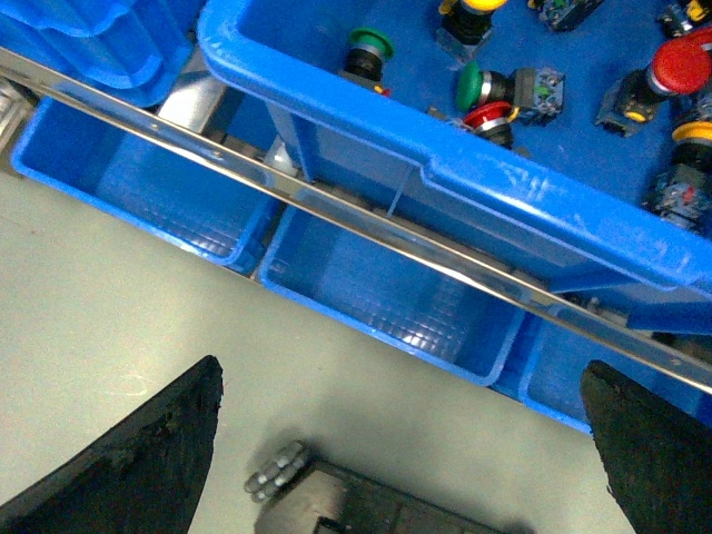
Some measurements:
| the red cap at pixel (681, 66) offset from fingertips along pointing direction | 25.0cm. |
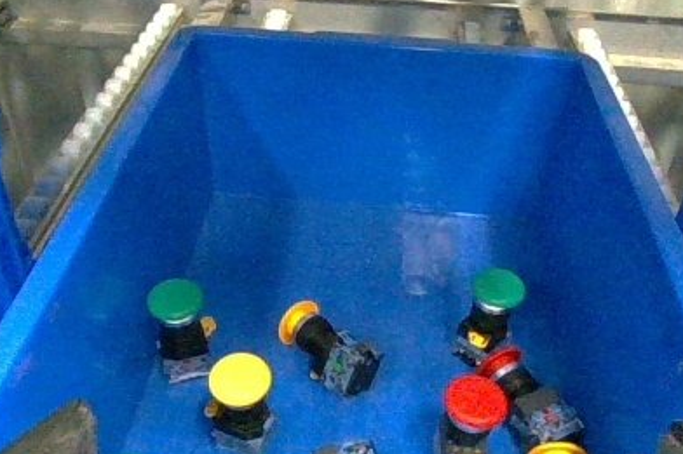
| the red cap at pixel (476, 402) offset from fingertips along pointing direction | 25.0cm. |
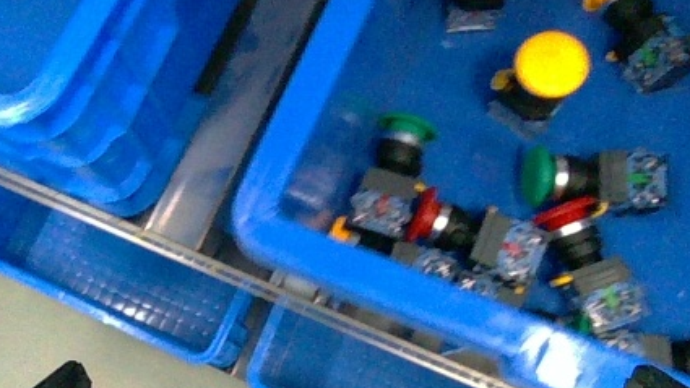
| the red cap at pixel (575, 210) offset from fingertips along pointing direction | 24.6cm. |
